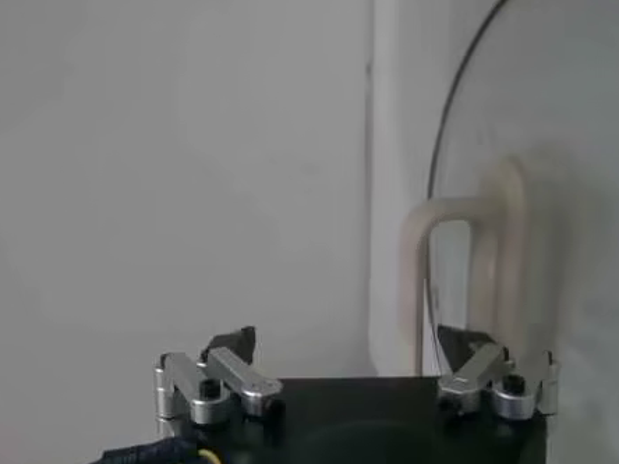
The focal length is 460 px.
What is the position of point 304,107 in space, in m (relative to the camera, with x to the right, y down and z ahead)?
(-0.005, -0.136, 0.502)

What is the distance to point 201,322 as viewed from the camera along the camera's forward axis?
56.1 centimetres

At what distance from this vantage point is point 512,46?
8.46 inches

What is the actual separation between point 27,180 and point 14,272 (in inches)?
4.23

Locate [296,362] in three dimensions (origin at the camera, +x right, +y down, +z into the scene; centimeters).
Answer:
(-1.7, 16.8, 58.9)

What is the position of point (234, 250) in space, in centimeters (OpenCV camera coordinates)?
(-8.7, 2.1, 53.9)

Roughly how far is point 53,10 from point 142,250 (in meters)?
0.257

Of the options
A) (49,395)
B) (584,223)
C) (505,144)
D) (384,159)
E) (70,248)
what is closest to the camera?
(584,223)

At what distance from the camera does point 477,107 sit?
9.91 inches

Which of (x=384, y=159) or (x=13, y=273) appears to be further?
(x=13, y=273)

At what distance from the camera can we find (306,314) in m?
0.571

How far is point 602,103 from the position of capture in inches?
6.34

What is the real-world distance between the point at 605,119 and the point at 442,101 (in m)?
0.157

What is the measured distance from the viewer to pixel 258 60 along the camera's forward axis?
0.483 metres

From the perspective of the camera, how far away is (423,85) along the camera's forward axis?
0.342 m

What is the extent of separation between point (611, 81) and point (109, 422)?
0.634m

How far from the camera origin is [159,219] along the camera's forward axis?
1.706 ft

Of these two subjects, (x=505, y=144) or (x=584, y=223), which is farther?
(x=505, y=144)

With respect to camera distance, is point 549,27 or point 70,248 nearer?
point 549,27

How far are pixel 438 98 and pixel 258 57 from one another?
23.8 cm

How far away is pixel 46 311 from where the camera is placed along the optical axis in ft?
1.759

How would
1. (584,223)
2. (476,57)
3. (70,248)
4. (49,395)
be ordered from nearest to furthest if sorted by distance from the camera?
1. (584,223)
2. (476,57)
3. (70,248)
4. (49,395)

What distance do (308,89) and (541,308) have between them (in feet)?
1.195
